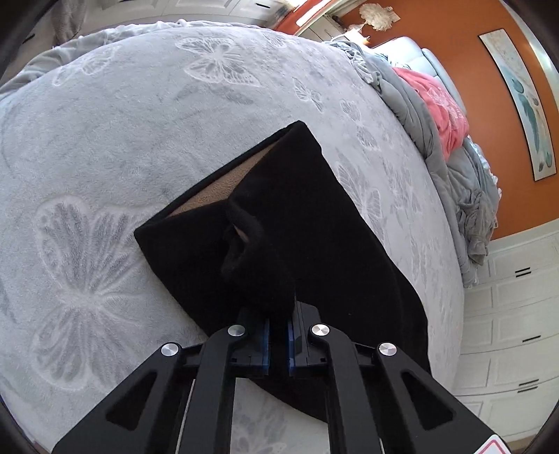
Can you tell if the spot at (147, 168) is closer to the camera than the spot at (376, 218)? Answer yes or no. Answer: Yes
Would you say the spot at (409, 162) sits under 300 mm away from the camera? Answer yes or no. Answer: No
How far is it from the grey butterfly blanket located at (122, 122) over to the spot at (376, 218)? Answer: Roughly 327 mm
